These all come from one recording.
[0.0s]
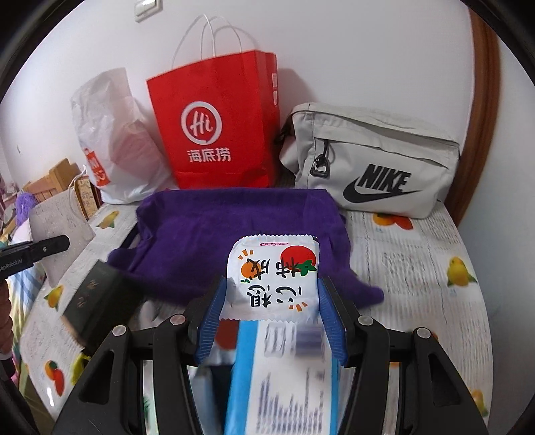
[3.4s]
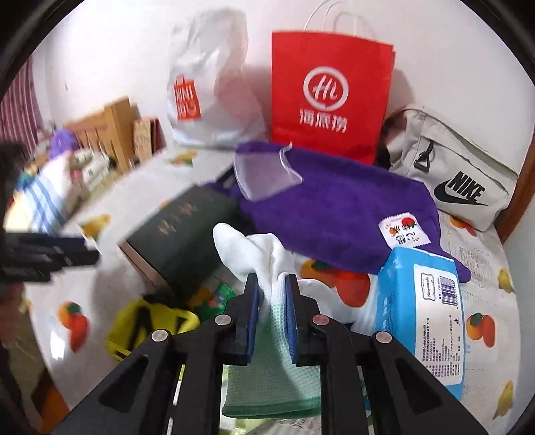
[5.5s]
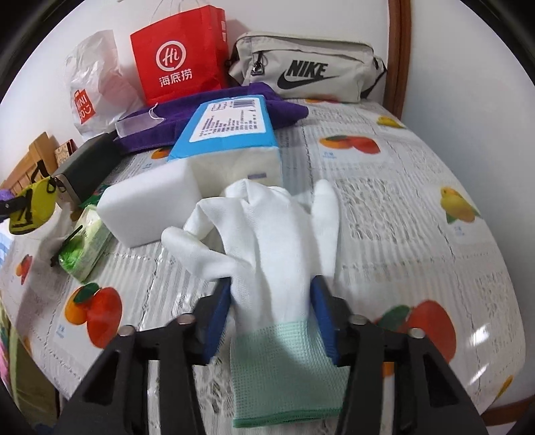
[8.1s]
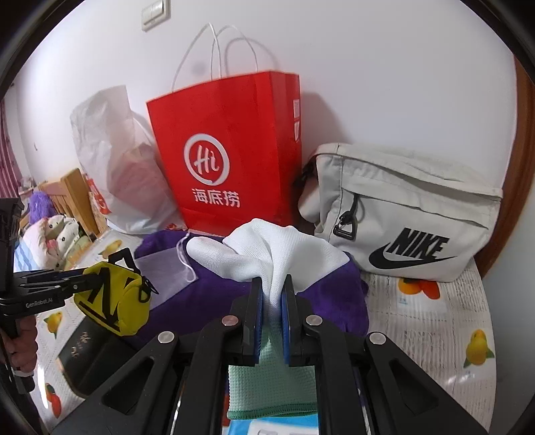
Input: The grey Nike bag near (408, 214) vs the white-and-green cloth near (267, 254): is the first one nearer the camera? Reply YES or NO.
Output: NO.
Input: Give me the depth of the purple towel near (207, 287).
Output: 29.1 cm.
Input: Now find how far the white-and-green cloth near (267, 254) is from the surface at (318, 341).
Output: 6.5 cm.
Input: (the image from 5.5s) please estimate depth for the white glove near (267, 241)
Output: 12.1 cm.
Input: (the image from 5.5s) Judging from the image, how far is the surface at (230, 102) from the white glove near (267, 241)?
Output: 18.9 cm.
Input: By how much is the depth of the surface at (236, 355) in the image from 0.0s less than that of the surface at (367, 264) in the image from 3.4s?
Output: 6.2 cm.
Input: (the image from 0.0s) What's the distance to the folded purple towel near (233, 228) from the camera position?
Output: 33.5 cm.
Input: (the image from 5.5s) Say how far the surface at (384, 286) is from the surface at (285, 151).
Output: 18.5 cm.
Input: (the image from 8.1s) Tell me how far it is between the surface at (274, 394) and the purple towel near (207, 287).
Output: 22.4 cm.
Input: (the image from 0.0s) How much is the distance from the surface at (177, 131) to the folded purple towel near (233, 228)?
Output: 22.3 cm.
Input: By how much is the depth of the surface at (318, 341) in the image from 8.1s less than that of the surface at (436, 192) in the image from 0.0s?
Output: 21.8 cm.
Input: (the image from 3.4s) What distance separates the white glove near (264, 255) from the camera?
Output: 13.9 cm.
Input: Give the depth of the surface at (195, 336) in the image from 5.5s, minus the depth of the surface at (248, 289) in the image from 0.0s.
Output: -4.4 cm.
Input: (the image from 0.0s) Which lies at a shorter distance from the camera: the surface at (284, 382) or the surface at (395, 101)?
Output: The surface at (284, 382).
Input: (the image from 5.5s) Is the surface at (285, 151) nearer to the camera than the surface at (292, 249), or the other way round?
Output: The surface at (292, 249).
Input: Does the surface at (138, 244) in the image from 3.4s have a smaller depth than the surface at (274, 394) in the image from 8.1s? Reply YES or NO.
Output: NO.
